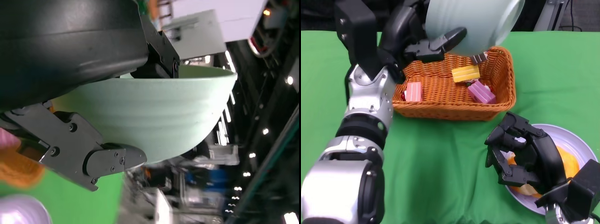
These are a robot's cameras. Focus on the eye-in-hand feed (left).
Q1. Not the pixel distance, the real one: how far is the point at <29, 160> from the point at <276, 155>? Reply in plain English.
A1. The actual distance between the point at <29, 160> and the point at <276, 155> is close to 398.8 centimetres.

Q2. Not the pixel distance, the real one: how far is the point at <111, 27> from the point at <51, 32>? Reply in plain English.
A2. The actual distance between the point at <111, 27> and the point at <51, 32> is close to 2.9 centimetres.

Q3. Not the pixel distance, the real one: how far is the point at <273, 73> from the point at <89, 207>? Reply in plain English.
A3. The actual distance between the point at <273, 73> and the point at <89, 207> is close to 398.1 centimetres.

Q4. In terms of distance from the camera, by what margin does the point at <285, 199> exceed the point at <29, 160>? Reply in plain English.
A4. The depth gap between the point at <29, 160> and the farther point at <285, 199> is 312.0 centimetres.

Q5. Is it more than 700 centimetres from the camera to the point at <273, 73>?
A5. No

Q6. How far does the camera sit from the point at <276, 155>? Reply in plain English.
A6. The range from the camera to the point at <276, 155> is 333.2 centimetres.

